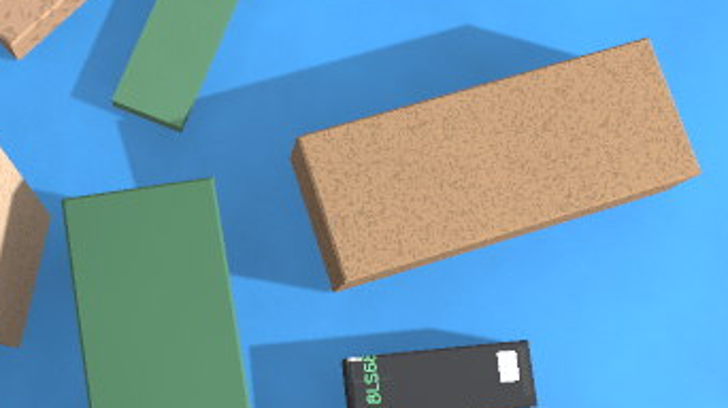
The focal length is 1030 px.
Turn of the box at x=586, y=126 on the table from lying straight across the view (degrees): 18
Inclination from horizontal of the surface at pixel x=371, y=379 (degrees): 0
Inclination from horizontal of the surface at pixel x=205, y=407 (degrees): 0
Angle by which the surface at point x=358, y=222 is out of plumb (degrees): 90
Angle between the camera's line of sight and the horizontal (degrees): 75
